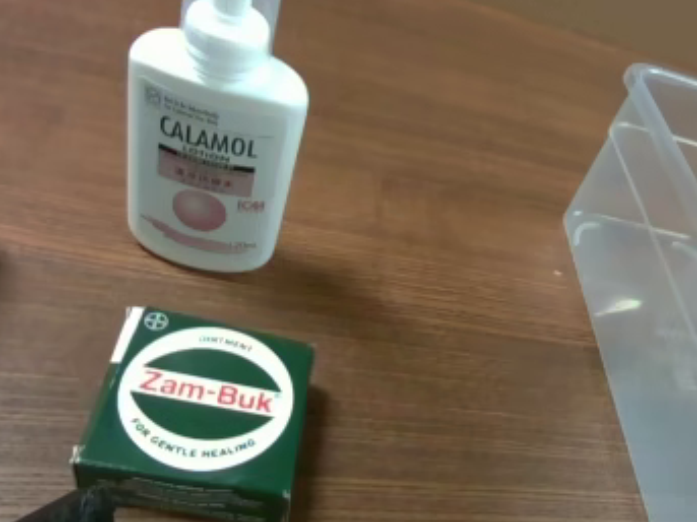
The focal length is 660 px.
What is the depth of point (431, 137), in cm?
41.7
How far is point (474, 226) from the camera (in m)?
0.371
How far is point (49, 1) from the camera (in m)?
0.382
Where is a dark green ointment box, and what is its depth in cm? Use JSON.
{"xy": [189, 445], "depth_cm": 20.5}
